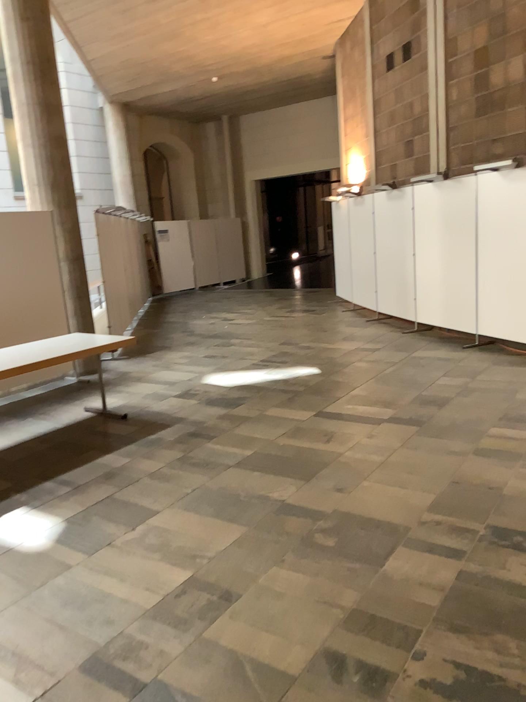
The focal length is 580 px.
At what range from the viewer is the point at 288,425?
4668 mm

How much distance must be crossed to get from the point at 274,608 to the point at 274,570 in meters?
0.28

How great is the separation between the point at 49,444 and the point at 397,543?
2916 millimetres

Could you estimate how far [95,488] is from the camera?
3760 mm

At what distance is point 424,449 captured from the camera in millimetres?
3945

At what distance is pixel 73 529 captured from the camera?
10.7 feet

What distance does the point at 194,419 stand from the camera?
4961 mm

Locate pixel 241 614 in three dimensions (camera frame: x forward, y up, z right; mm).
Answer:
(2410, -1120, -86)

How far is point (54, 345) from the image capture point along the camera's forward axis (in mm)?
4770

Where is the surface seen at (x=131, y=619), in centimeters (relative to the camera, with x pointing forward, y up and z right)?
(244, -116, -55)

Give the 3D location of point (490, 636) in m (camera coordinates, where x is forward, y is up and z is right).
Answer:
(2.17, -1.09, 0.85)

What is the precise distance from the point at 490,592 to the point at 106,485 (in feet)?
7.84

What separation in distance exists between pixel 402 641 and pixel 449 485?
4.54ft

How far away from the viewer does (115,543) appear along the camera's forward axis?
3.07 meters

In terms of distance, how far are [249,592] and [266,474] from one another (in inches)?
49.1

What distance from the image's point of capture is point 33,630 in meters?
2.42

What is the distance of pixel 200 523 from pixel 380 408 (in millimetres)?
2165

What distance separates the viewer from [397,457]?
3850 mm
